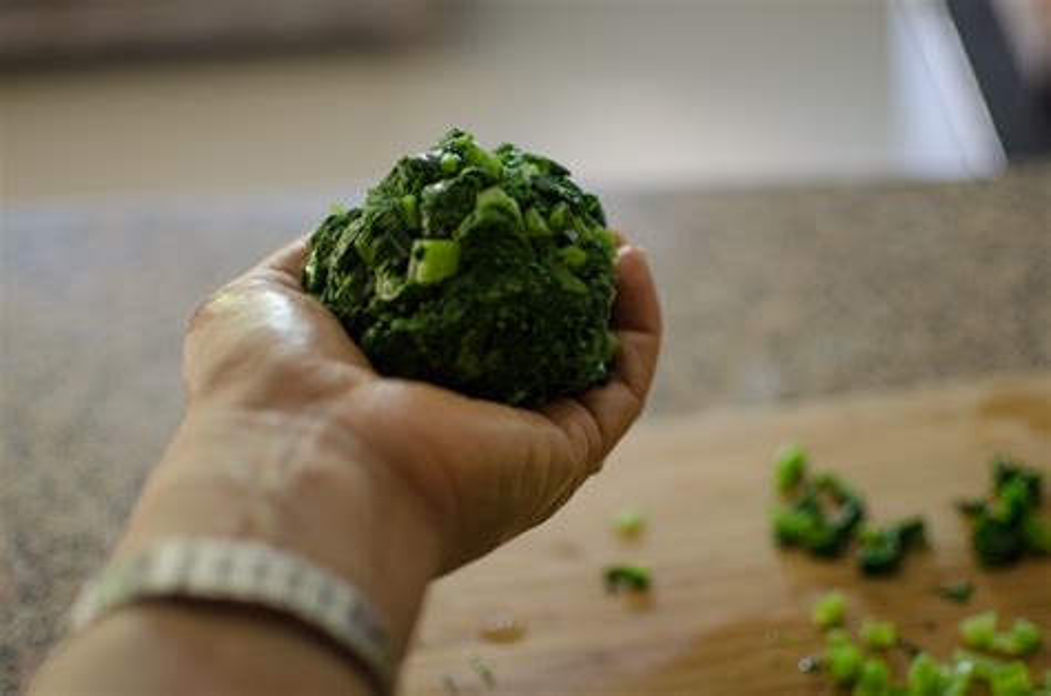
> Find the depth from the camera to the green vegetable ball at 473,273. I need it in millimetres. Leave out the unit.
431
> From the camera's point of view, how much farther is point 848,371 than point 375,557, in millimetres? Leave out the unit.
254
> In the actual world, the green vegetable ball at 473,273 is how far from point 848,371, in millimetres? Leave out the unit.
244
